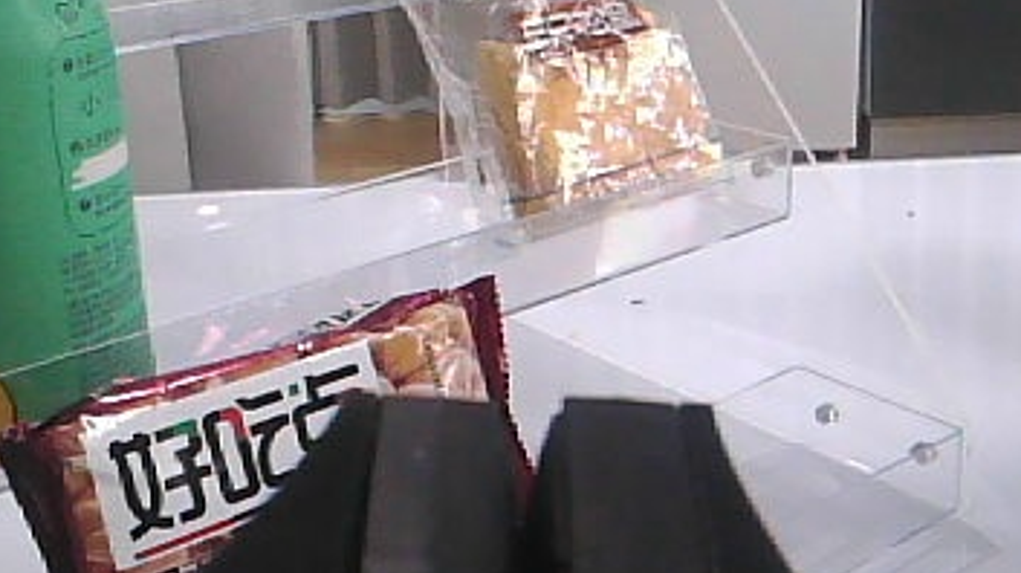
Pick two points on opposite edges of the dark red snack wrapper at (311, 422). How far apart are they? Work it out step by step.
Real size ≈ 13.8 cm
Edges: (39, 547), (502, 336)
Size in the image = √((502 - 39)² + (547 - 336)²) = 509 px
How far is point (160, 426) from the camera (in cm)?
34.5
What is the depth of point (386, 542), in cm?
9.4
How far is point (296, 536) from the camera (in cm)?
9.4
